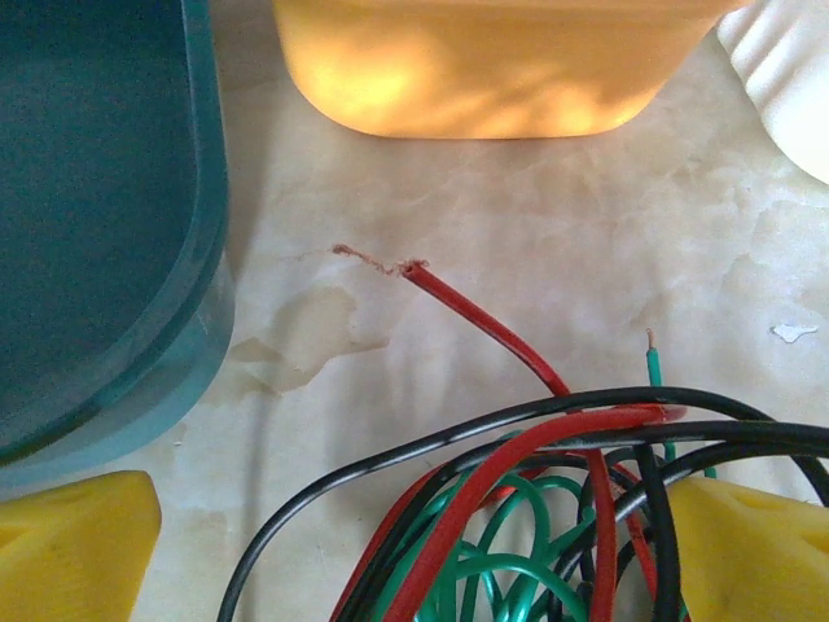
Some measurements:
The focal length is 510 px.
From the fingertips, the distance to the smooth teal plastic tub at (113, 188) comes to 14.0 cm.
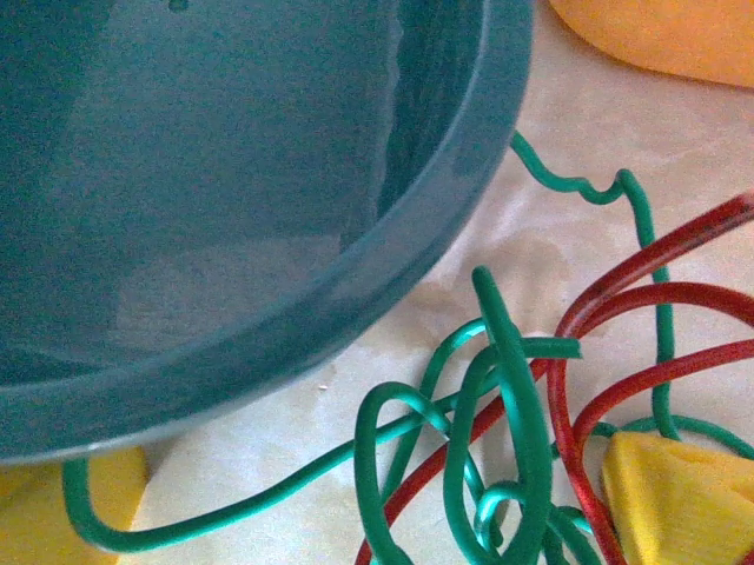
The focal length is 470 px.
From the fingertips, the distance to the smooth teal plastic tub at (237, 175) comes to 7.4 cm.
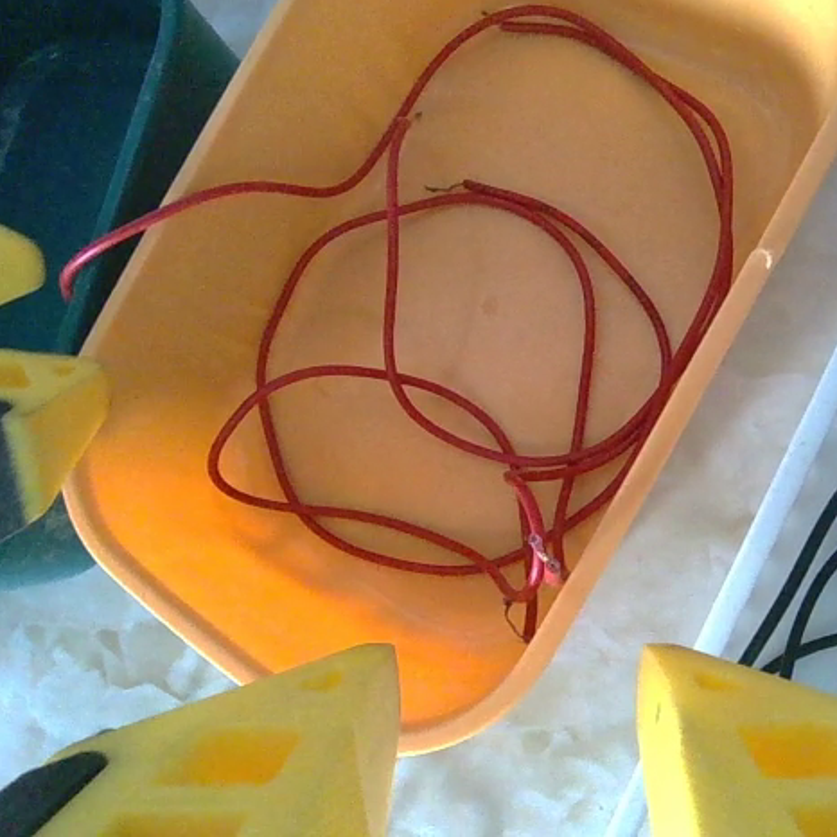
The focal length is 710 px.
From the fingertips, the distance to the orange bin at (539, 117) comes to 21.0 cm.
